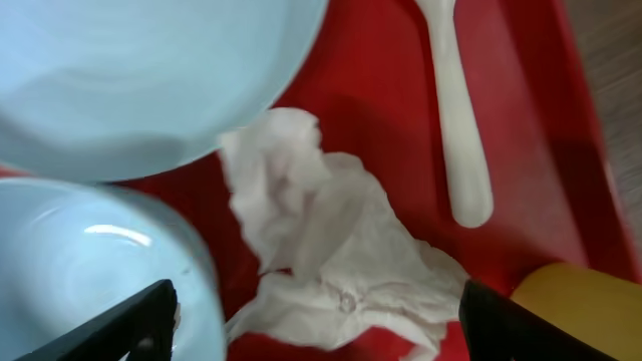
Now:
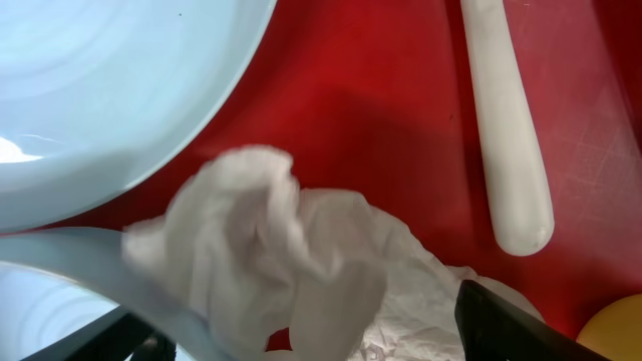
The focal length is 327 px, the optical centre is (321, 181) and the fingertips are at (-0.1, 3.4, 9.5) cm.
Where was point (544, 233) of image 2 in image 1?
[485, 211]
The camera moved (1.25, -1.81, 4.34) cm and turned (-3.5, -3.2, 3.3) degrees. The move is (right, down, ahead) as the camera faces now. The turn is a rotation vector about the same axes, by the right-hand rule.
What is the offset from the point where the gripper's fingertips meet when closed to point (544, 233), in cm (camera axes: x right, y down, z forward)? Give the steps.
In image 1: (485, 211)
Lens distortion: small
Corrected for the turn = (485, 211) rotated by (3.5, 3.2, -3.3) degrees = (509, 181)
Shift in y = 181 - 233 = -52 px
Pixels from centre = 181 - 181 = 0 px
Depth = (focal length * move down - pixels from centre * move ahead) / shift = (327 * (-1.81) - 0 * 4.34) / (-52) = (-591.87 - 0) / (-52) = -591.87 / (-52) = 11.4 cm
Right of the camera = (x - centre x) * depth / focal length = (544 - 321) * 11.4 / 327 = 7.8 cm
Down from the camera = (y - centre y) * depth / focal length = (233 - 181) * 11.4 / 327 = 1.8 cm
From the fingertips = (right, down, depth) - fingertips = (7.8, 1.8, 11.4) - (-0.1, 3.4, 9.5) = (7.9, -1.6, 1.9) cm
Would the fingertips close on that exact spot? no
